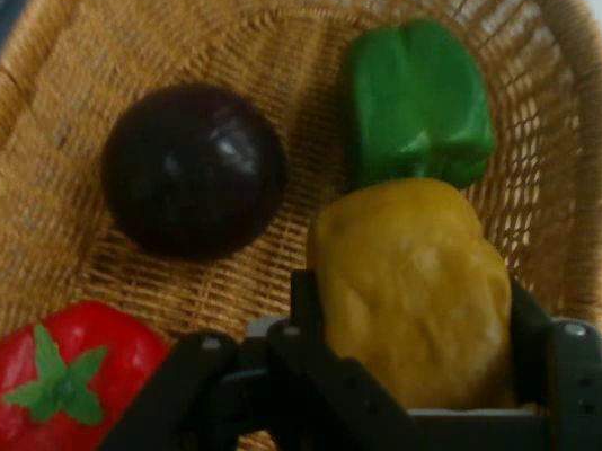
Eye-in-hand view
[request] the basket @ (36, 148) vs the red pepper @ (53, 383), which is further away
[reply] The more distant is the basket.
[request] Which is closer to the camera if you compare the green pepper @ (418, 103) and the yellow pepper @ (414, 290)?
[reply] The yellow pepper, it seems.
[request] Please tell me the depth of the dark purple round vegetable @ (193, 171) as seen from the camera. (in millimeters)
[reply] 269 mm or so.
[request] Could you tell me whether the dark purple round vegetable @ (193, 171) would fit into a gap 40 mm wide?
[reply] nope
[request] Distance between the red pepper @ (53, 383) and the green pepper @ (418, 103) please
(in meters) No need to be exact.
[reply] It's about 0.18 m.
